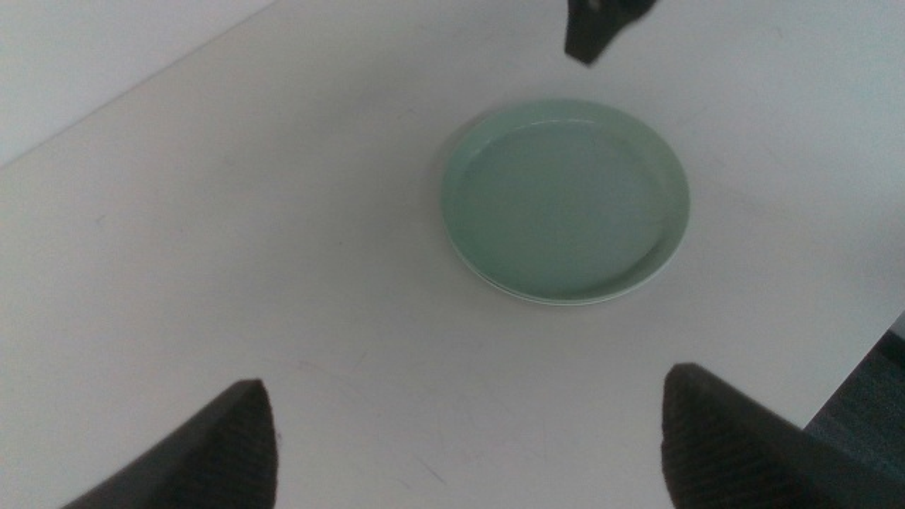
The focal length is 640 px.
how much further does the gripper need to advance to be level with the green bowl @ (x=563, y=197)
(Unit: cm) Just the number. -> 40.8
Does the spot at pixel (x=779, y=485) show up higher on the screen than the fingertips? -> No
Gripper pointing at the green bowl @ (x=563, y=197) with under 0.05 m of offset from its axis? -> No
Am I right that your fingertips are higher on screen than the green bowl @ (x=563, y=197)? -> No
